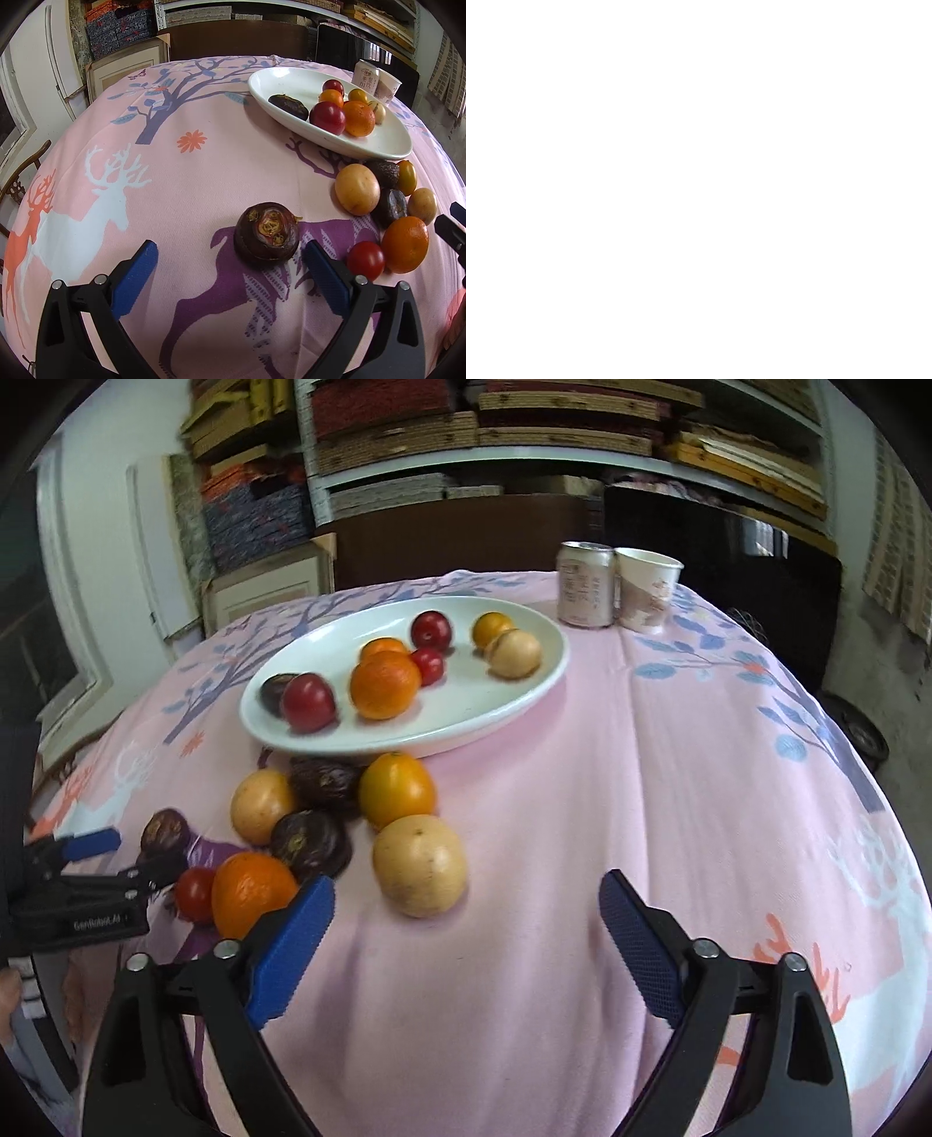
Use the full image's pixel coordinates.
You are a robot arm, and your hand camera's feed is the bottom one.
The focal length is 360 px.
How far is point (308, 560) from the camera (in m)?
0.98
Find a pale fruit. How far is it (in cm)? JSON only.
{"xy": [420, 866], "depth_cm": 12.8}
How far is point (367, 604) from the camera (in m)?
0.46
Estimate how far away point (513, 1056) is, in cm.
9.8
